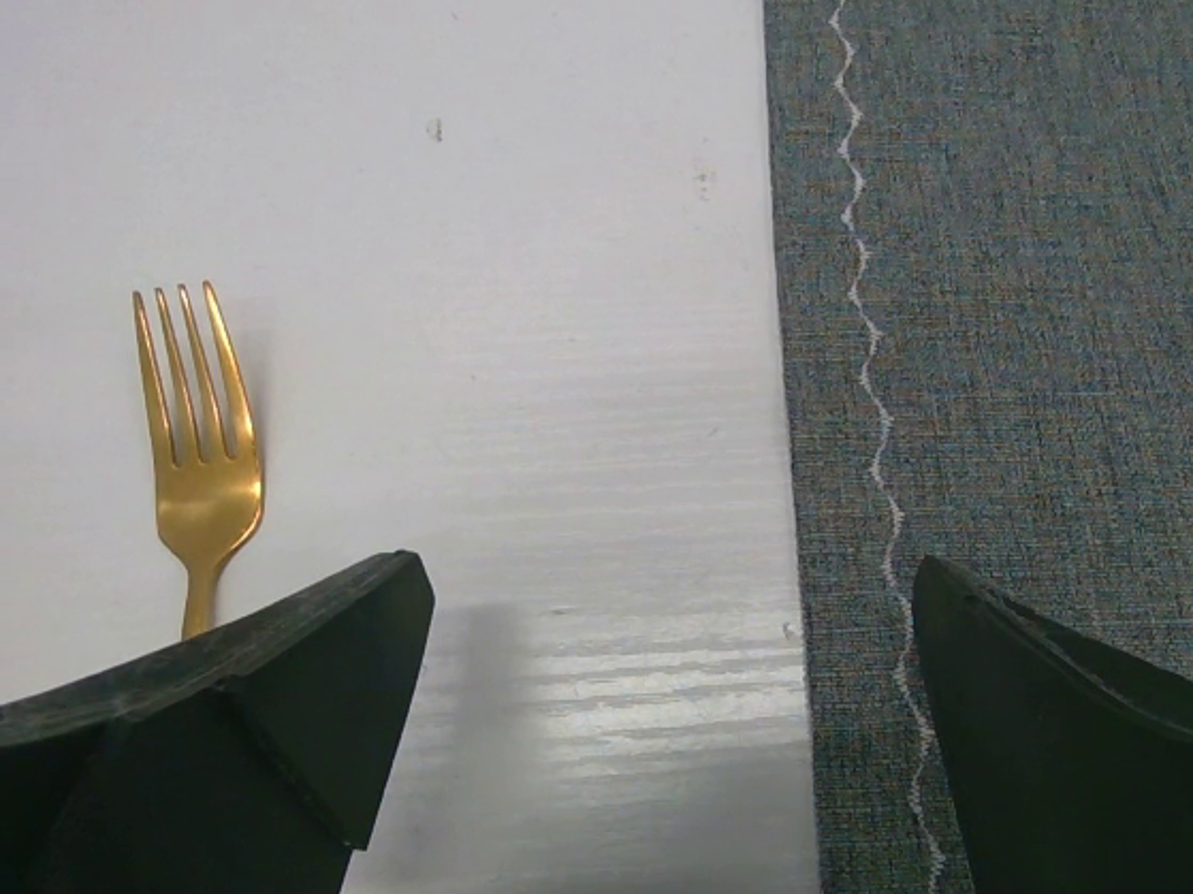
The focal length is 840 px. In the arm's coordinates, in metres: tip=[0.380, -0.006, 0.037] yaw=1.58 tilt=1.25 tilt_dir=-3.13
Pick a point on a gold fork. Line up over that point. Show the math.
Gold fork: pixel (210, 485)
Going straight down, the gripper lands at: (678, 612)
Offset right in the picture ~ -0.111 m
Offset up in the picture ~ 0.029 m
Picture right, in the arm's axes = (cos(yaw), sin(yaw)) = (cos(1.58), sin(1.58)) = (-0.009, 1.000)
Picture up, in the arm's axes = (-sin(yaw), cos(yaw)) = (-1.000, -0.009)
Move = offset right * picture right + offset up * picture up = -0.111 * (-0.009, 1.000) + 0.029 * (-1.000, -0.009) = (-0.028, -0.111) m
Target = tip + move = (0.380, -0.006) + (-0.028, -0.111) = (0.352, -0.117) m
Length of the move = sqrt((-0.028)**2 + (-0.111)**2) = 0.114 m
Lined up before the move (within 0.02 m)? 0.114 >= 0.02, so no
